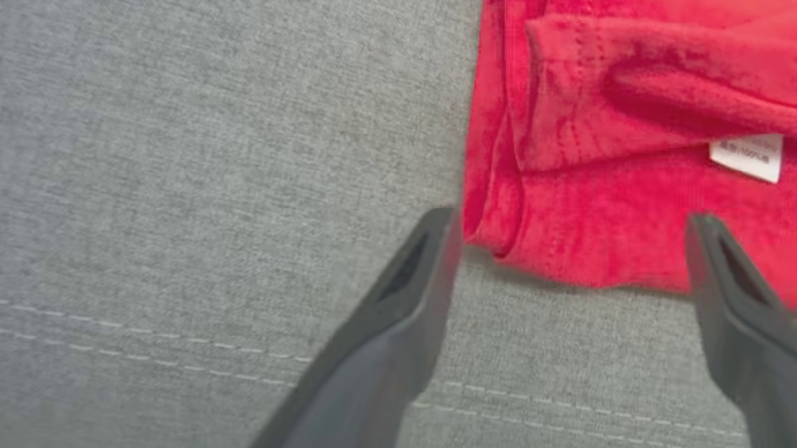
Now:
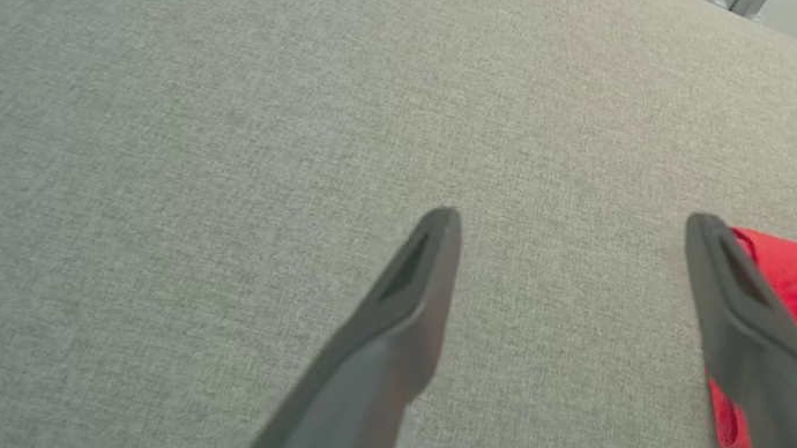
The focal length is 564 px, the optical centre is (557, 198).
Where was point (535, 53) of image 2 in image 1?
out of view
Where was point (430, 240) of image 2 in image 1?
on the gripper
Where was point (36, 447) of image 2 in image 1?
out of view
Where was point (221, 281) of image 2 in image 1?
[195, 34]
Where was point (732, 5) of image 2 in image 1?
out of view
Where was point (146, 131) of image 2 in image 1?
out of view
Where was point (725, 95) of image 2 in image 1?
out of view
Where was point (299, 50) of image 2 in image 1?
out of view
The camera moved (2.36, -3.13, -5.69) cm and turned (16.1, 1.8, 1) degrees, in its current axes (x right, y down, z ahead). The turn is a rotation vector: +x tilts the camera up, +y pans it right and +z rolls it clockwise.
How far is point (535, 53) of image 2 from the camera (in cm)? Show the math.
Same point in image 1: out of view, so can't triangulate
Estimated depth ~ 34.8 cm
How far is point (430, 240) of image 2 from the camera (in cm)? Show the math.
Same point in image 1: it moves with the camera, so can't triangulate
Estimated depth ~ 9.6 cm
